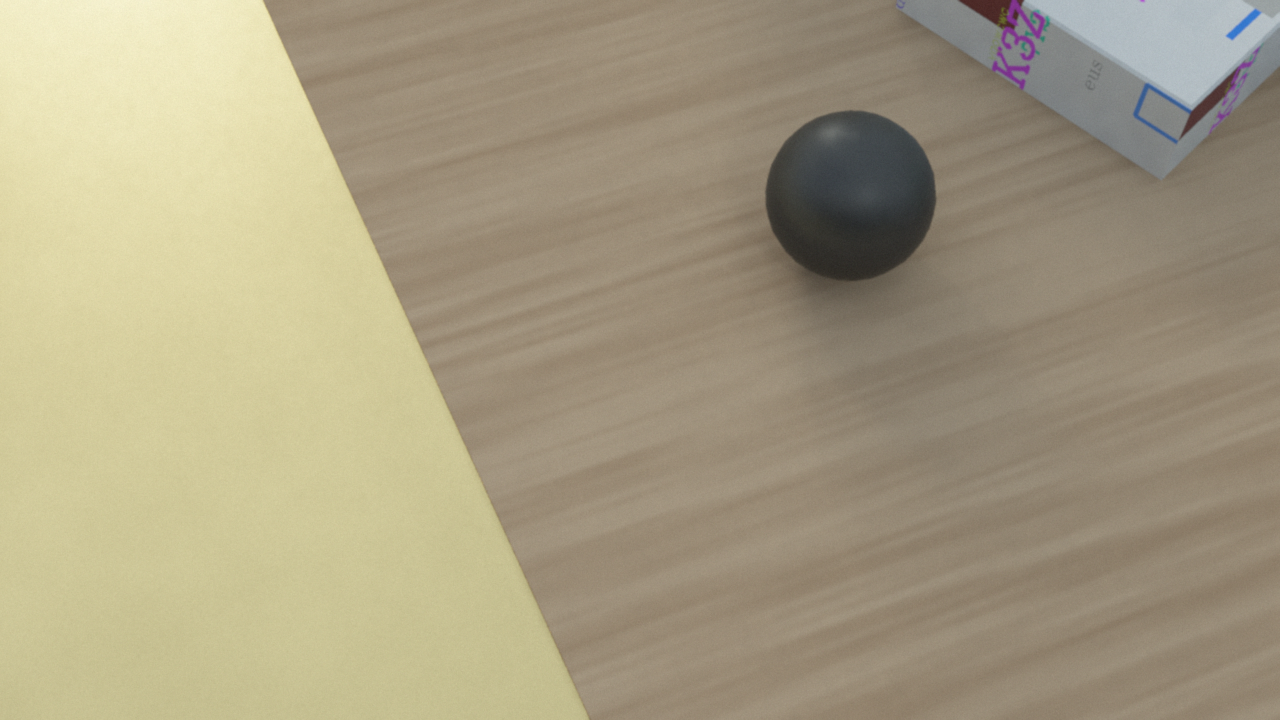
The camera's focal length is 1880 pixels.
i need the depth for the point at (611,601)
Use a full sentence. -> The point at (611,601) appears at a camera distance of 40 cm.
what is distance of the point at (954,259) to the camera
Use a full sentence. -> The z-distance from the camera to the point at (954,259) is 46 cm.
Report the depth value at the point at (1137,139). Use a full sentence. -> The camera depth at the point at (1137,139) is 47 cm.
Guess how far the ball at (850,195) is from the lens. Use a full sentence. -> The camera's distance to the ball at (850,195) comes out to 42 cm.
Order the point at (129,23) and the point at (840,221) by distance to the camera: which is closest? Use a full sentence. -> Out of the point at (129,23) and the point at (840,221), closest to the camera is the point at (840,221).
How far is the point at (1102,53) from where the picture was taken? Use a full sentence. -> The camera's distance to the point at (1102,53) comes out to 46 cm.
